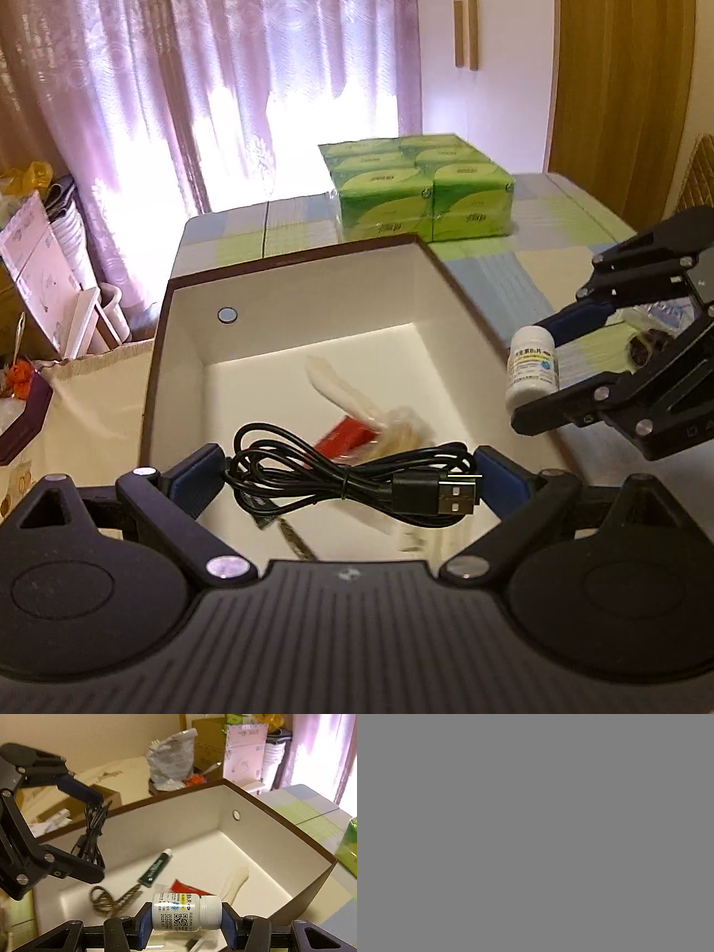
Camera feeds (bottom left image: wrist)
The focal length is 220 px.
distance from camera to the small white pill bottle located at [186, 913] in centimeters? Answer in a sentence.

Seen from the camera, the small white pill bottle located at [186, 913] lies at a depth of 11.8 cm.

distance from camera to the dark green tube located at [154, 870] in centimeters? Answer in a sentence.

Seen from the camera, the dark green tube located at [154, 870] lies at a depth of 35.1 cm.

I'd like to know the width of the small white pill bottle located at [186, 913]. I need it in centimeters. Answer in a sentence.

The physical width of the small white pill bottle located at [186, 913] comes out to 2.2 cm.

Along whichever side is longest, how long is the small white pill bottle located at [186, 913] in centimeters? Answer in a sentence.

Along its longest axis, the small white pill bottle located at [186, 913] measures 3.9 cm.

